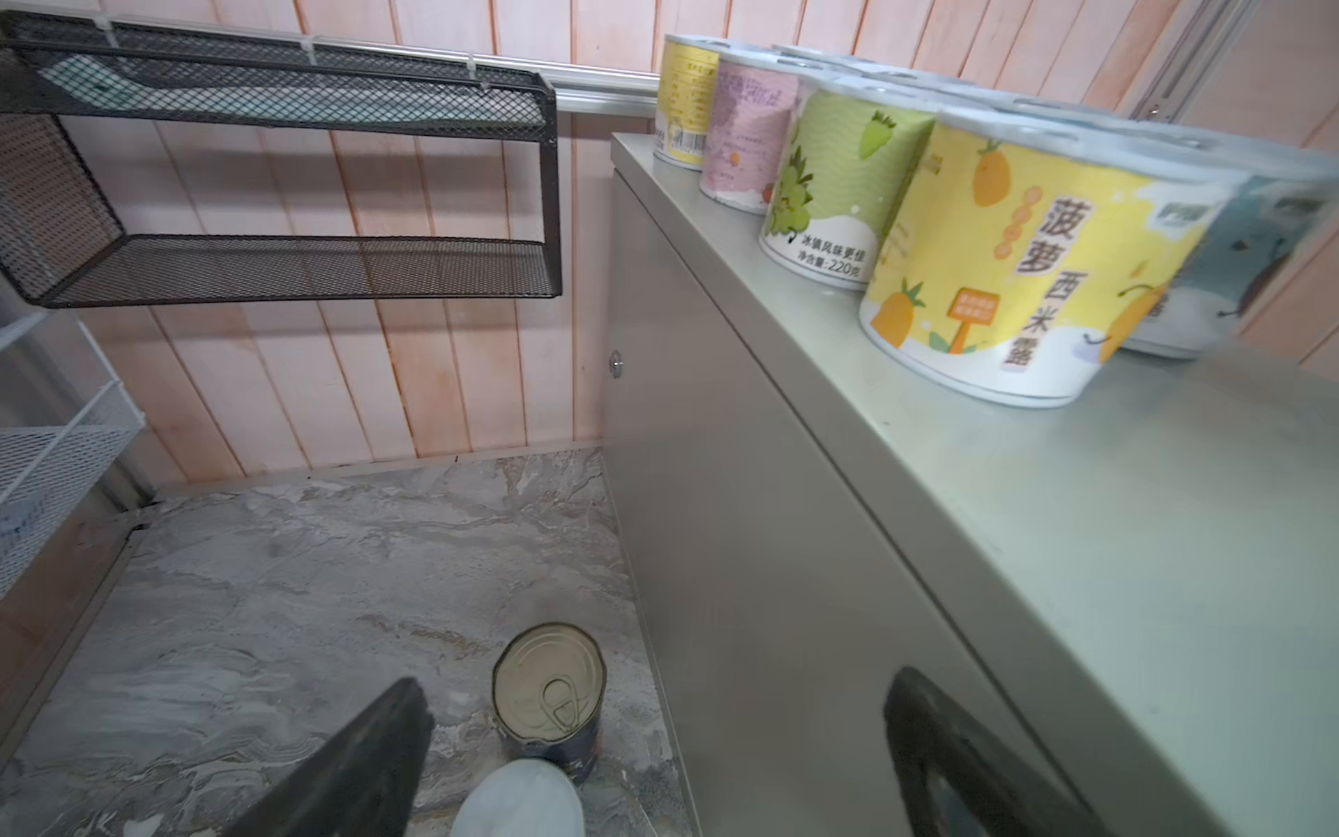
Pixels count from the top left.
Measured from the camera, the small tin at pixel (551, 664) is 31.6 centimetres away.
In reality, the small tin at pixel (551, 664) is 7.0 centimetres wide.
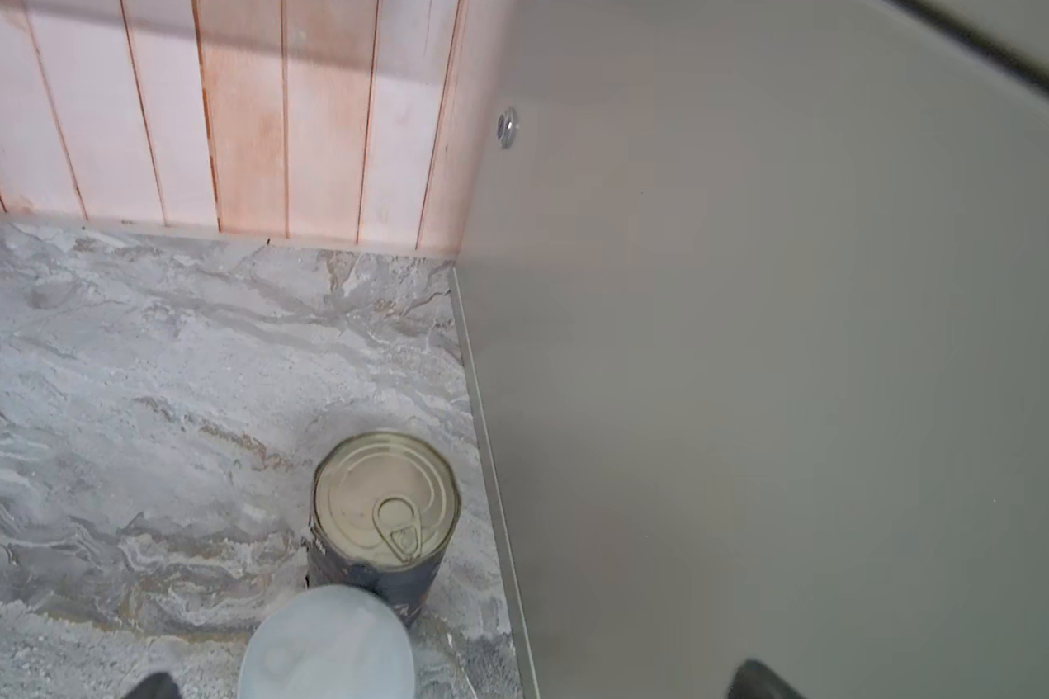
Measured from the camera, the pale tin lid at pixel (329, 660) is 24.2 centimetres away.
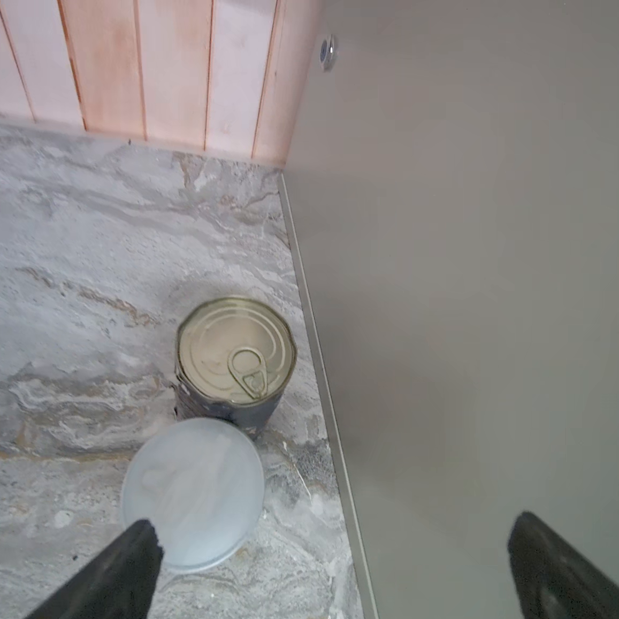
Measured from the camera, the small tin is 22.8 centimetres away.
